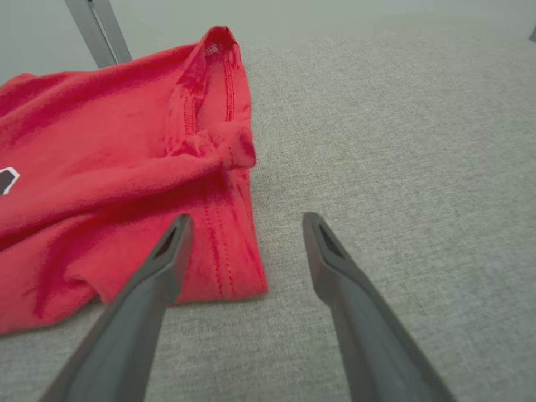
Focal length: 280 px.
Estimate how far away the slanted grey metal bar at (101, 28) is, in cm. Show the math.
True span ≈ 7.6 cm
Opposite edges: (82, 37), (117, 21)
Span in the image = √((117 - 82)² + (37 - 21)²) = 38 px
Distance = focal length · true span / span in the image = 280 · 7.6 / 38 = 56.0 cm
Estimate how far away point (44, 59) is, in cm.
54.6
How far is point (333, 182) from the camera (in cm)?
14.4
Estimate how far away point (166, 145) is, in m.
0.16
